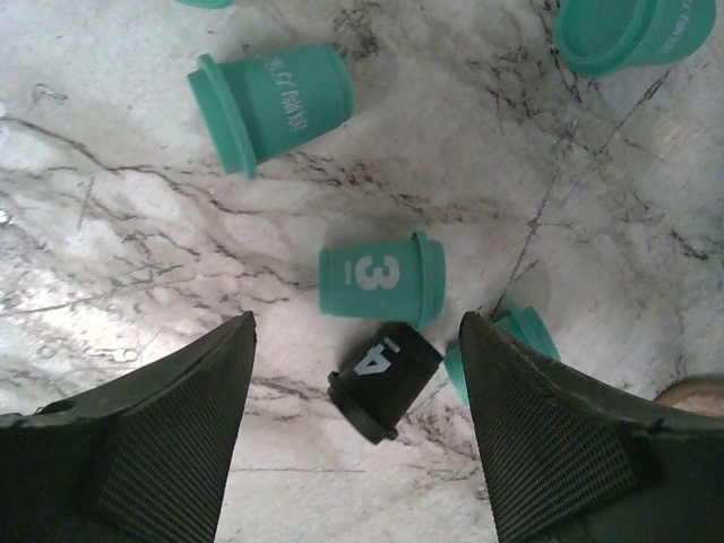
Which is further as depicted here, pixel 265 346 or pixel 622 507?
pixel 265 346

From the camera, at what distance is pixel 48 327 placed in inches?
6.35

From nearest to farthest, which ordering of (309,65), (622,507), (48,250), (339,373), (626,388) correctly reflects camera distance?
(622,507)
(309,65)
(48,250)
(339,373)
(626,388)

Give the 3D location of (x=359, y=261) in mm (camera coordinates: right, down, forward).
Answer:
(-2, -4, 154)

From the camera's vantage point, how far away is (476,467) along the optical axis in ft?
0.777

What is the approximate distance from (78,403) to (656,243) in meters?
0.231

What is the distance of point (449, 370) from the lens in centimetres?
18.9

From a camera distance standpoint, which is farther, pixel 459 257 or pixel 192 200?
pixel 459 257

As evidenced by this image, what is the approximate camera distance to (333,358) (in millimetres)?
192

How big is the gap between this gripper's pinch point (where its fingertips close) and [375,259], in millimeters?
25

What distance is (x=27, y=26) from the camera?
0.128 metres

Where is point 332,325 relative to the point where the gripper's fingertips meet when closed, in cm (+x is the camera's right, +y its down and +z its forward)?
(-0.8, 0.3, 3.7)

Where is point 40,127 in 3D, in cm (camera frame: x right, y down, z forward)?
(-10.2, -4.6, 13.8)

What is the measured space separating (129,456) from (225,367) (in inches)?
1.89

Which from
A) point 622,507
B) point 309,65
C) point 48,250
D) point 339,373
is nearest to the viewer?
point 622,507

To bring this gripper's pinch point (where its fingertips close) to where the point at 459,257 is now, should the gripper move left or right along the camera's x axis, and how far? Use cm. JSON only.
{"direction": "right", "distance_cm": 4.6}

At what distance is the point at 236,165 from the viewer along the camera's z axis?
12.7 centimetres

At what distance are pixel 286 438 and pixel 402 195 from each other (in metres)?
0.121

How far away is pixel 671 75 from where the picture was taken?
0.580 feet

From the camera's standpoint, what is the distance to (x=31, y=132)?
0.453 ft

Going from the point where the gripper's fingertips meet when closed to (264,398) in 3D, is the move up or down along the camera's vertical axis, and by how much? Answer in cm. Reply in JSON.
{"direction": "down", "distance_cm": 3.6}

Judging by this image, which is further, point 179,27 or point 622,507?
point 179,27

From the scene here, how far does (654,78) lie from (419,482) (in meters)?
0.214

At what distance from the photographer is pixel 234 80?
0.119 m

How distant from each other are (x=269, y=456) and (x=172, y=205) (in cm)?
12.1

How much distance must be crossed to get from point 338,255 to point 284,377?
0.066 meters

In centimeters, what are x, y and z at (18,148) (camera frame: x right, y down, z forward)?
(-10.9, -4.0, 13.9)
